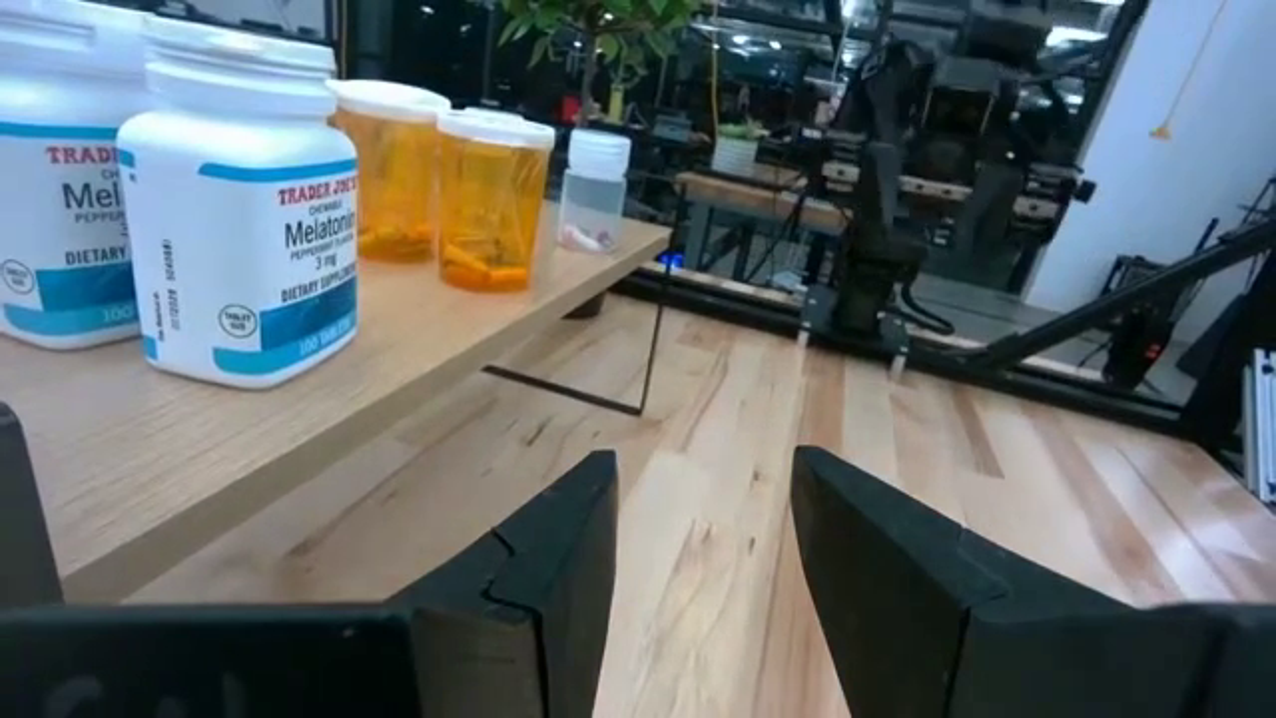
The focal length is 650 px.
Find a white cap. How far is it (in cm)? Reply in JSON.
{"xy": [595, 148], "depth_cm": 35.2}
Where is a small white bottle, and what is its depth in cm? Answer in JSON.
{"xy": [591, 208], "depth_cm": 36.3}
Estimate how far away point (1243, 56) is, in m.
3.284
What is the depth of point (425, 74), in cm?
353.5
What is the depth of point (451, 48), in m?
3.441
